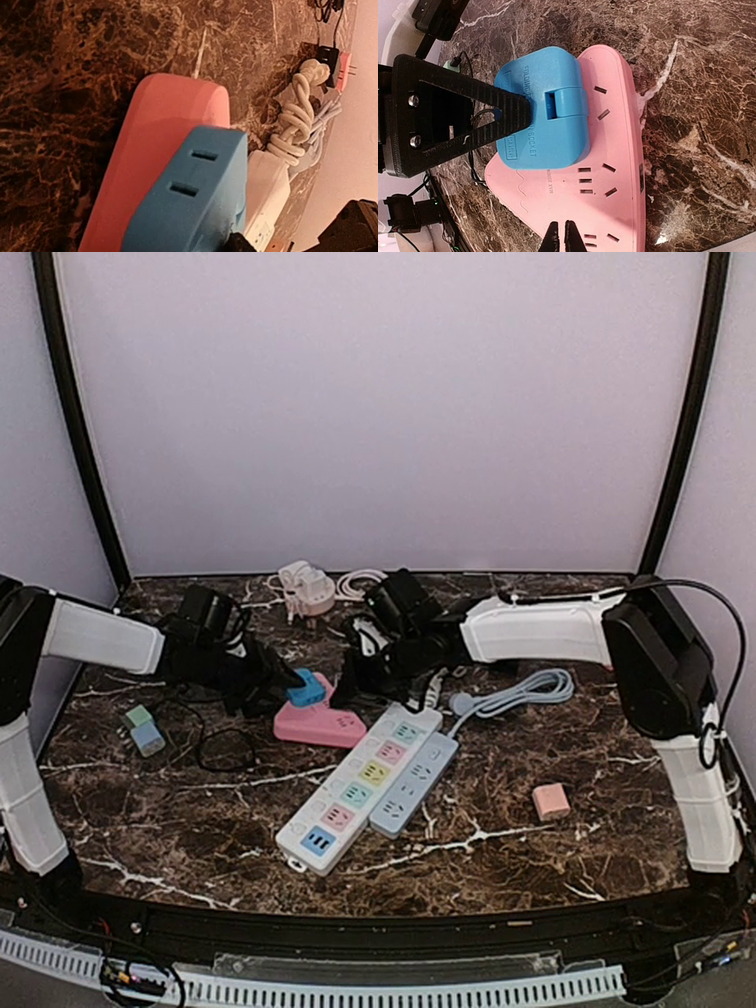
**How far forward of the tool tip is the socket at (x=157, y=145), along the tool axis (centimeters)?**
2.4cm.

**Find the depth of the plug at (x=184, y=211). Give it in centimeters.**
7.1cm.

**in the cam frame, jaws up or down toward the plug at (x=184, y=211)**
Up.

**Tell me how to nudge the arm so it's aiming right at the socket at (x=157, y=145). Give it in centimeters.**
Right: 0.2cm / up: 2.5cm.

